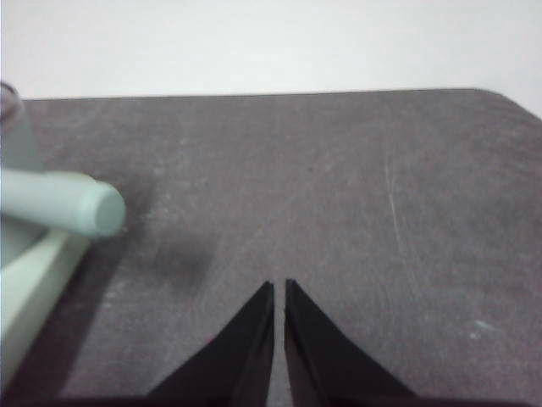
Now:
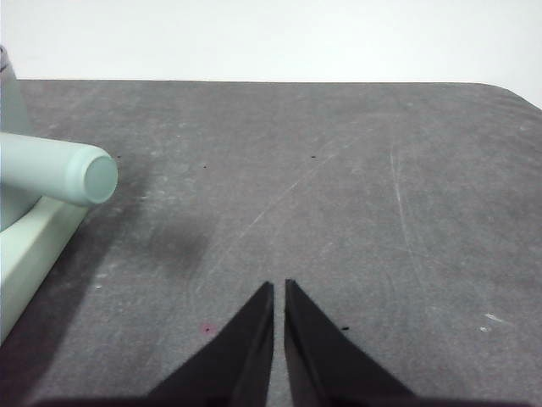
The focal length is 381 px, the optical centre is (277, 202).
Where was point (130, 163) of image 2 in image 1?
[135, 182]
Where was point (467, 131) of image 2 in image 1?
[459, 139]
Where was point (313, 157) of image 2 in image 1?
[310, 169]
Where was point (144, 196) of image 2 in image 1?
[148, 214]
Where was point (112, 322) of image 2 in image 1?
[122, 340]
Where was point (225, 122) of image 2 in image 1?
[224, 137]
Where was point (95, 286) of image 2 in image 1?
[104, 305]
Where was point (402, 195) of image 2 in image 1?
[396, 205]
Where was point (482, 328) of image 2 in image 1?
[471, 335]
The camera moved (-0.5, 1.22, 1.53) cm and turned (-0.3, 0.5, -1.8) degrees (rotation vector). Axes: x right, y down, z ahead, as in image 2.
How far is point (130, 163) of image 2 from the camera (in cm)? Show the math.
Match in image 1: (135, 182)
Lens distortion: small
Corrected for the turn = (135, 182) rotated by (0.3, -0.5, 1.8) degrees = (132, 175)
Parallax in y = 175 − 163 = 12 px
Pixels from centre = 175 − 202 = -27 px
Depth = (focal length × move down − pixels from centre × move ahead) ÷ parallax = (381 × 1.22 − (-27) × 1.53) ÷ 12 = (464.82 − (-41.31)) ÷ 12 = 506.13 ÷ 12 = 42.2 cm
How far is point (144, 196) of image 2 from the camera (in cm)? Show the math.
Match in image 1: (148, 214)
Lens distortion: small
Corrected for the turn = (148, 214) rotated by (0.3, -0.5, 1.8) degrees = (144, 208)
Parallax in y = 208 − 196 = 12 px
Pixels from centre = 208 − 202 = 6 px
Depth = (focal length × move down − pixels from centre × move ahead) ÷ parallax = (381 × 1.22 − 6 × 1.53) ÷ 12 = (464.82 − 9.18) ÷ 12 = 455.64 ÷ 12 = 38.0 cm
